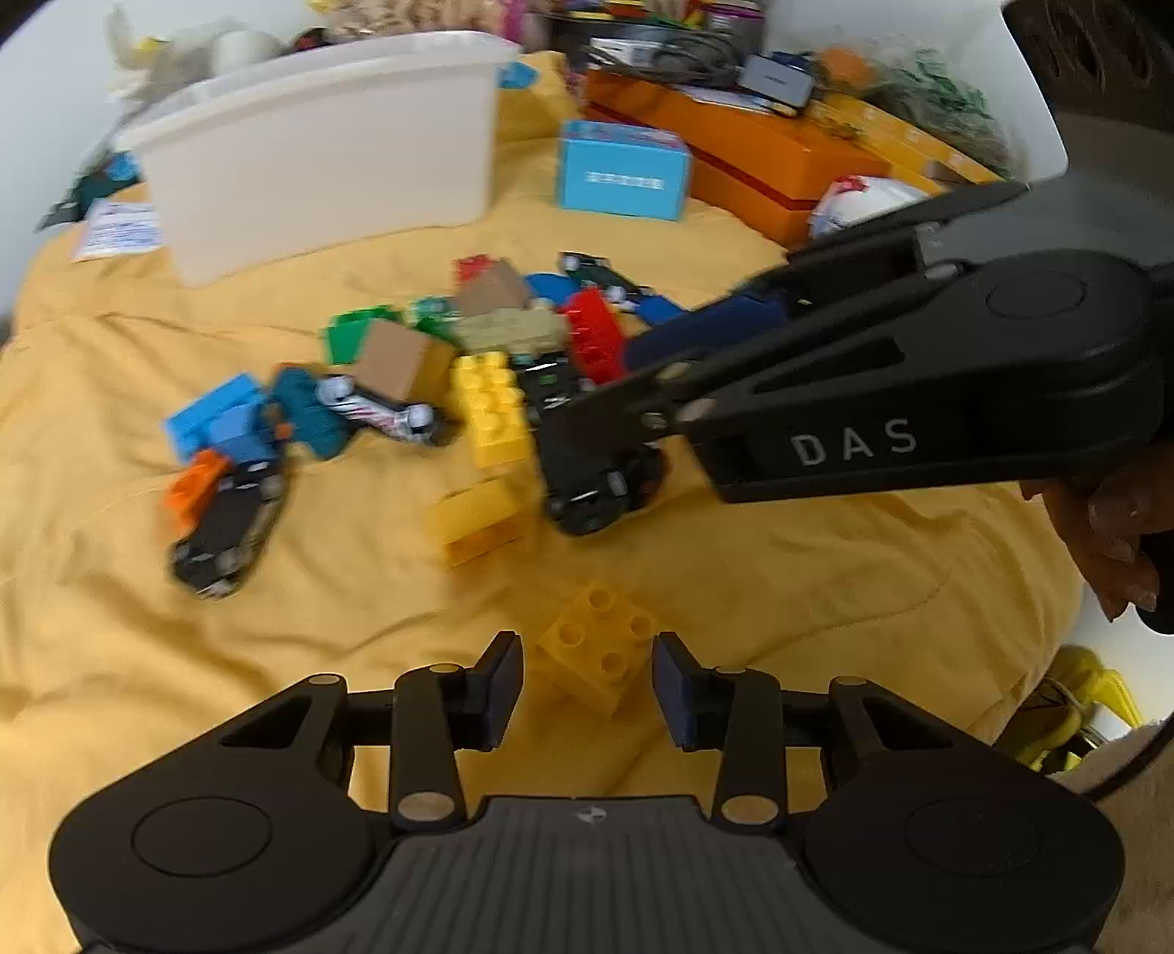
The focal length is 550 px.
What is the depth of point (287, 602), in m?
0.18
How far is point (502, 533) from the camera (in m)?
0.20
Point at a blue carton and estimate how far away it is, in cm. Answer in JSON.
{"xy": [621, 170], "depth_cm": 35.6}
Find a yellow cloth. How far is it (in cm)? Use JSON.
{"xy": [943, 597], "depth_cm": 20.8}
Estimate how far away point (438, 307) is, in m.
0.26
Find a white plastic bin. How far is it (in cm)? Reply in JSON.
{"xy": [295, 153], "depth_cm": 24.6}
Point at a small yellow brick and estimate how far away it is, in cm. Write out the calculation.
Pixel: (478, 518)
Opposite edges: (432, 538), (516, 502)
Size in the image = sqrt((516 - 432)^2 + (538 - 502)^2) = 91 px
Real size ≈ 3.4 cm
Depth = focal length * real size / size in the image = 550 * 3.4 / 91 = 20.5 cm
